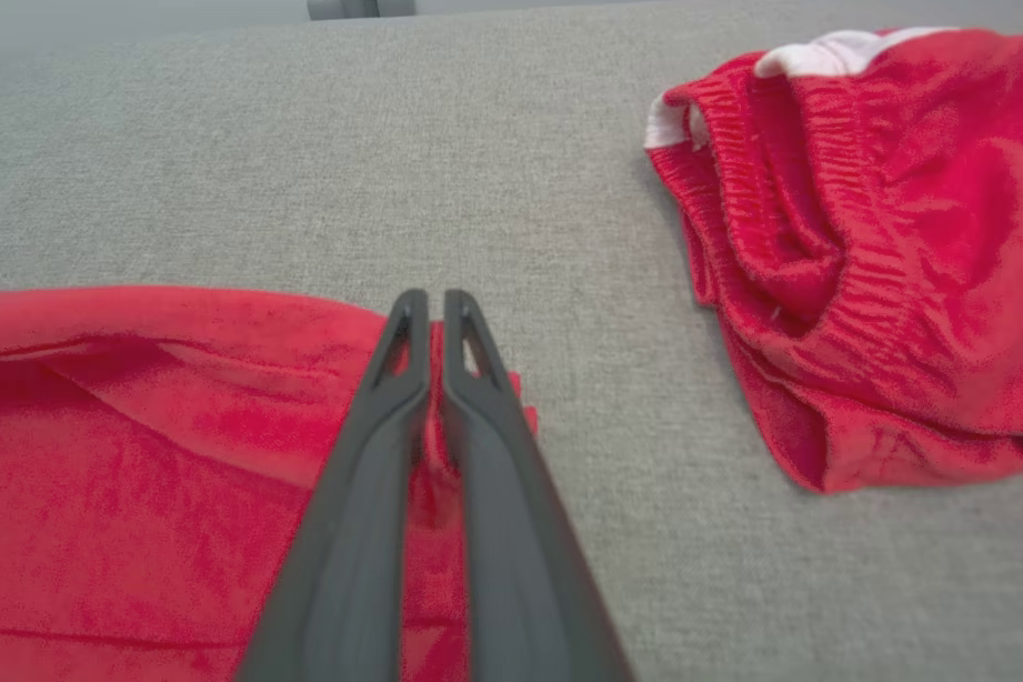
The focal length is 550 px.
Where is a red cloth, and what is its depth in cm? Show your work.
Pixel: (904, 169)
Edges: (893, 32), (923, 484)
Size in pixels = sqrt((923 - 893)**2 + (484 - 32)**2) = 453 px
Physical size ~ 11.7 cm
Distance from the camera = focal length * physical size / size in pixels = 550 * 11.7 / 453 = 14.2 cm
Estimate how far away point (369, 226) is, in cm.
20.0
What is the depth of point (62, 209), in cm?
22.6
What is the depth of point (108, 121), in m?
0.266
